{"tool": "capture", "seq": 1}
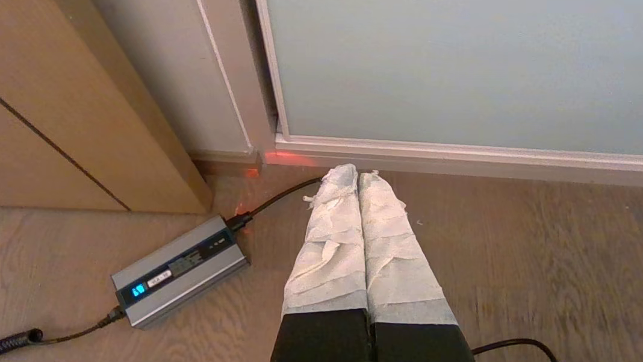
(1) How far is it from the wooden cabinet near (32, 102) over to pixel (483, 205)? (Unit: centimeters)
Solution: About 73.9 centimeters.
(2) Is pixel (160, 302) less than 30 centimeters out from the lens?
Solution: nope
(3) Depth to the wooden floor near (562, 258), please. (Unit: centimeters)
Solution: It's roughly 71.3 centimeters from the lens.
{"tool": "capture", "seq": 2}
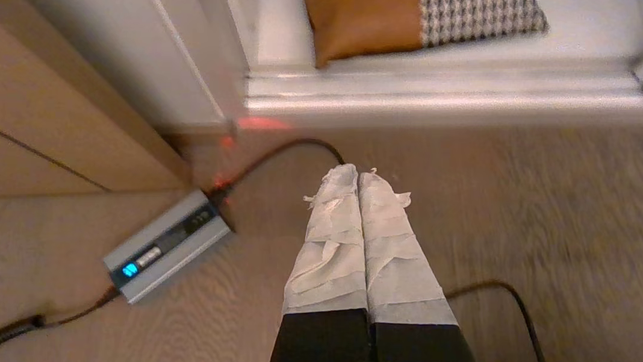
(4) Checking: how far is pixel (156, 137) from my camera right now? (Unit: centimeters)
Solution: Roughly 60.3 centimeters from the viewpoint.
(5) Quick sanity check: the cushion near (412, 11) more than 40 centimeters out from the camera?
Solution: yep
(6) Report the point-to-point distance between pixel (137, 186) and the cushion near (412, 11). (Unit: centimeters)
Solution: Somewhere around 58.3 centimeters.
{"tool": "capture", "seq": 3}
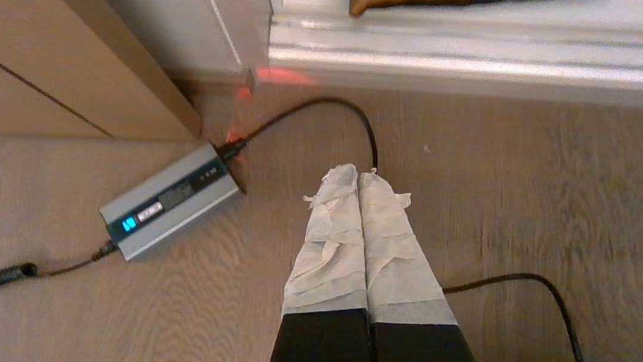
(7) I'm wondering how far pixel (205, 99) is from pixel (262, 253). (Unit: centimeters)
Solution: They're about 30.2 centimeters apart.
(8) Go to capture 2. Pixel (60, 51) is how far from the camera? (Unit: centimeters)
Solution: Maybe 38.1 centimeters.
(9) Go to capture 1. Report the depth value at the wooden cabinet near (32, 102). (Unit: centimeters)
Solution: Depth: 44.5 centimeters.
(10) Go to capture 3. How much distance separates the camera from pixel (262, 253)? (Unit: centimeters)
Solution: The camera is 65.9 centimeters from pixel (262, 253).
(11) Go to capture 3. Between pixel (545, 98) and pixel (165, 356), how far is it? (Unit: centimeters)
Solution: roughly 80.1 centimeters
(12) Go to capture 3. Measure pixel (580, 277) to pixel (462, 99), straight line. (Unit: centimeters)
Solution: About 36.3 centimeters apart.
